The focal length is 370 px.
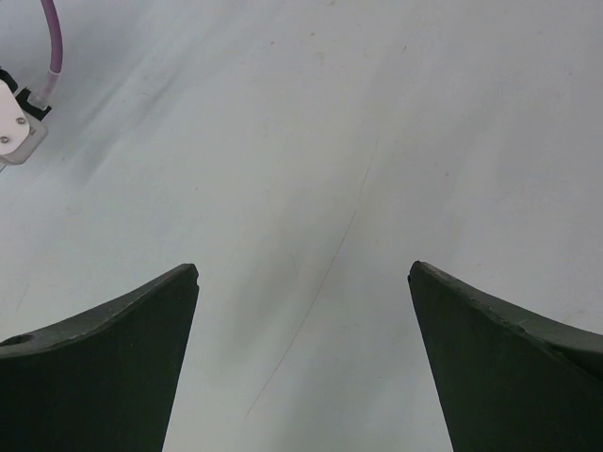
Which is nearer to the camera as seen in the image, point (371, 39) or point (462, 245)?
point (462, 245)

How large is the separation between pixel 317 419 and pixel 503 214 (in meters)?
0.210

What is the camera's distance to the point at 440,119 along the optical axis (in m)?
0.329

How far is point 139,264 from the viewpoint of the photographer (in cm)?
34.2

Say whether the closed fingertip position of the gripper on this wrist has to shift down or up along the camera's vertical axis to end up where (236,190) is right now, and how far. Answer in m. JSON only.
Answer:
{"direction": "up", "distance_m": 0.053}

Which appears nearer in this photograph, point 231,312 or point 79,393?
point 79,393

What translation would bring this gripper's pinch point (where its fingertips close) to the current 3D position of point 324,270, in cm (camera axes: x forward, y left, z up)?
(15.2, -1.6, -1.8)

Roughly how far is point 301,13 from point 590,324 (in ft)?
1.340

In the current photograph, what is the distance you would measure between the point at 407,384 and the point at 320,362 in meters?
0.064

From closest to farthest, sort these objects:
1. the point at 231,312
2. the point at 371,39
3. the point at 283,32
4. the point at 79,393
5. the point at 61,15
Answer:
the point at 79,393 < the point at 231,312 < the point at 371,39 < the point at 283,32 < the point at 61,15

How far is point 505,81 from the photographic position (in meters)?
0.330

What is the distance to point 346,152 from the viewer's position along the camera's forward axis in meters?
0.338

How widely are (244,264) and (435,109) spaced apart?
0.726 feet

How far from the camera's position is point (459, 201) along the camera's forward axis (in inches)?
11.73

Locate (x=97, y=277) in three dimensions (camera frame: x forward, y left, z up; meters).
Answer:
(0.347, 0.198, -0.046)

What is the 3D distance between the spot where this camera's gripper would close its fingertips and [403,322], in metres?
0.153

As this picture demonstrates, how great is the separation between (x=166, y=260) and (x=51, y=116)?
0.273 meters

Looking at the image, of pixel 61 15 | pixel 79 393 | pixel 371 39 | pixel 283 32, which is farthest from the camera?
pixel 61 15

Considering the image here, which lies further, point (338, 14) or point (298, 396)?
point (338, 14)

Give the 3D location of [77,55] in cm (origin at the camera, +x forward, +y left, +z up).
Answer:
(48.3, 30.2, 23.0)

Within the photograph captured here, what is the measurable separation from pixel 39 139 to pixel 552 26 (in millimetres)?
468

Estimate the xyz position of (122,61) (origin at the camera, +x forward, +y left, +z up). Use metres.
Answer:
(0.457, 0.229, 0.209)

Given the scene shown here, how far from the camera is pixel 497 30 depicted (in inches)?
13.89

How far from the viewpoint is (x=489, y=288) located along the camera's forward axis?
10.58 inches

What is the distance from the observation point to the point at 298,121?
1.190 feet

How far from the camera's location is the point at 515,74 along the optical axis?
1.082 ft

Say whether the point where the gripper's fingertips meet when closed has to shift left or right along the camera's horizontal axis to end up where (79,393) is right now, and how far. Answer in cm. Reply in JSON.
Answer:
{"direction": "left", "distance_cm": 4.4}
